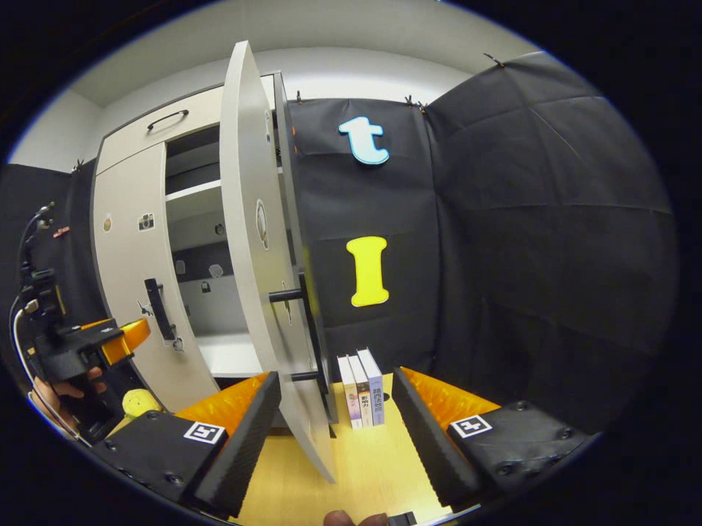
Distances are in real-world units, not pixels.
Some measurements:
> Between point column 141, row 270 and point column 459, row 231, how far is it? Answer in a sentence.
Taking depth into account, point column 459, row 231 and point column 141, row 270 are 0.927 meters apart.
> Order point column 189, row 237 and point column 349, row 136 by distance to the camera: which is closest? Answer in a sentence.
For point column 189, row 237 versus point column 349, row 136, closer to the camera is point column 189, row 237.
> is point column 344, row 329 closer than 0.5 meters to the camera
No
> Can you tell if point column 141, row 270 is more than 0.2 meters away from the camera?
Yes
